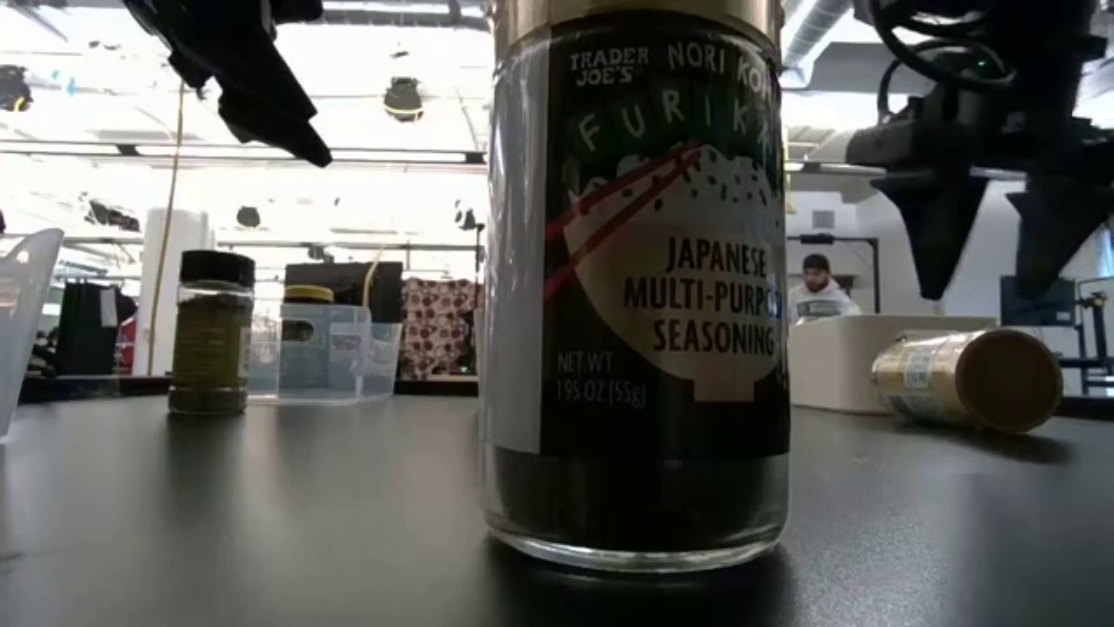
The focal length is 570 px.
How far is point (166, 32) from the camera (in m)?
0.35
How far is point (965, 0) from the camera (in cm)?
29.7
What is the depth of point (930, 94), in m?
0.36
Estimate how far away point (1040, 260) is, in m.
0.35
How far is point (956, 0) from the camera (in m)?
0.30
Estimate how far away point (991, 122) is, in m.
0.32
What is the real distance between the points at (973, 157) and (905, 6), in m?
0.09
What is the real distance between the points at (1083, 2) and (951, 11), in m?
0.07
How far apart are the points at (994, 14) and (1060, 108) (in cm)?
6.3
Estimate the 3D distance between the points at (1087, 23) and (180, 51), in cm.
53.0
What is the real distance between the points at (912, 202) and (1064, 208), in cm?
10.1
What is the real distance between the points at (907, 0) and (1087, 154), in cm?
16.5
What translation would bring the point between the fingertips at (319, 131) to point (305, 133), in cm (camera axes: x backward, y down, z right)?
-2.8, -0.8, -2.2
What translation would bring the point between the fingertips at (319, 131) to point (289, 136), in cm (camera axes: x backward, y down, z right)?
-2.6, -0.5, -3.2
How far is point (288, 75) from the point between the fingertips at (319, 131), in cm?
4.2
